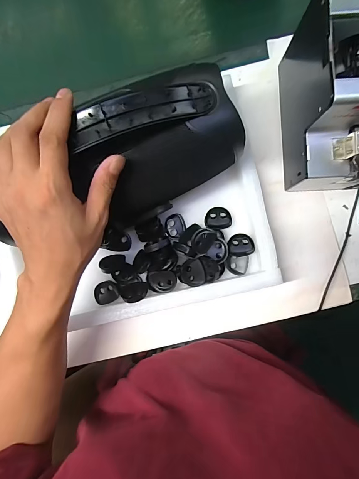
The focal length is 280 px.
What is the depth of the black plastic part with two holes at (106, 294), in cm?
38.2
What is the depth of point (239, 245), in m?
0.368
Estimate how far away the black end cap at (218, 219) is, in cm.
37.9
